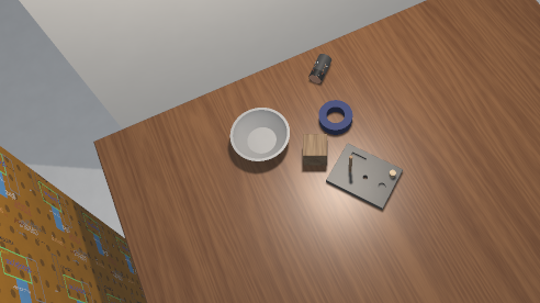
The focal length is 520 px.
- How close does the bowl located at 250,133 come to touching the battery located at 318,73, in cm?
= 9.6
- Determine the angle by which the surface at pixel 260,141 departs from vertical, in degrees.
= 90
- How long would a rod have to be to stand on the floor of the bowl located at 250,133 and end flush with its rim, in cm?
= 2.5
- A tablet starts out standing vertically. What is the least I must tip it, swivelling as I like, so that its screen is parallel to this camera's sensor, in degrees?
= 65
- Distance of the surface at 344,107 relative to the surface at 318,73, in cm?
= 8.1
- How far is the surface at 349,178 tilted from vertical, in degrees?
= 90
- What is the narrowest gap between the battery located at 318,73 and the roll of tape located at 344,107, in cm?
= 4.7
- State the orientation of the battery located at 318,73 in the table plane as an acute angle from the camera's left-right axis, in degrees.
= 65
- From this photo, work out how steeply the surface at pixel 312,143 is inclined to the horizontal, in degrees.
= 0
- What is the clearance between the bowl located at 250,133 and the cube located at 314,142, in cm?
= 2.3
